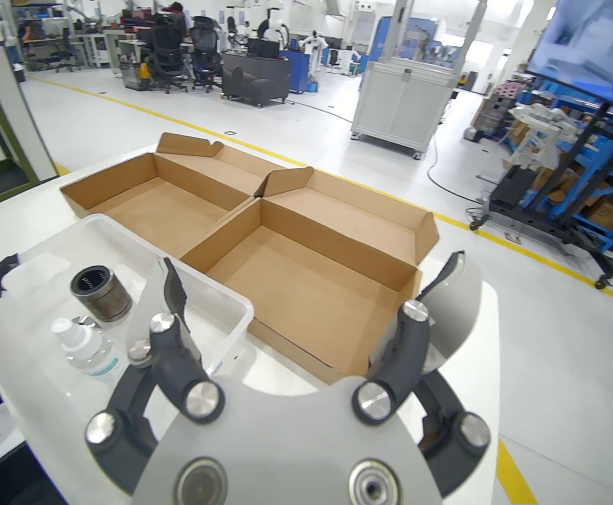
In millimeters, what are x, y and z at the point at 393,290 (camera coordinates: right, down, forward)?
(171, 86, 418)

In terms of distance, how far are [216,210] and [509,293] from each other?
1.628 m

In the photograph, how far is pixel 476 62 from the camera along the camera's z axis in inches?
166.85

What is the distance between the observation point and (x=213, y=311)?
31.9cm

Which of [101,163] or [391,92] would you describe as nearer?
[101,163]

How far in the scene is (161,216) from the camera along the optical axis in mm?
485

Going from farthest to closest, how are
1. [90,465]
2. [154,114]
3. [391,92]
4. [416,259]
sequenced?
1. [154,114]
2. [391,92]
3. [416,259]
4. [90,465]

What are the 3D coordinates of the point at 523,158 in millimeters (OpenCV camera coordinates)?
(1984, -760, 1889)

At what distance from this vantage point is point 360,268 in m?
0.430

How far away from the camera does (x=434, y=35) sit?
200.1cm

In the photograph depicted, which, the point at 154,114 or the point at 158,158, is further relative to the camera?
the point at 154,114

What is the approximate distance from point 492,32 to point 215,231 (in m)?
6.439

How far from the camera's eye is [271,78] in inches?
121.58

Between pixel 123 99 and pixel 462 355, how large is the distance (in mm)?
4249

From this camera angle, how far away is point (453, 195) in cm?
200.3

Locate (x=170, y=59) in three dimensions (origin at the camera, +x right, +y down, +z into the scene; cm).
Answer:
(-200.8, -283.9, 334.6)

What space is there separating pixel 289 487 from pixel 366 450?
18 millimetres

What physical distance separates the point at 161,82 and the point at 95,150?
8.079 ft

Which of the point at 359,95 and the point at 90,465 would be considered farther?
the point at 359,95

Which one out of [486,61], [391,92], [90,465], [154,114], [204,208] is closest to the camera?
[90,465]

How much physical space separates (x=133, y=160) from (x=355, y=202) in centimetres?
53.9

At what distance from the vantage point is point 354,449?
4.9cm

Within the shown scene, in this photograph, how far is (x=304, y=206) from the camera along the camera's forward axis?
480 mm
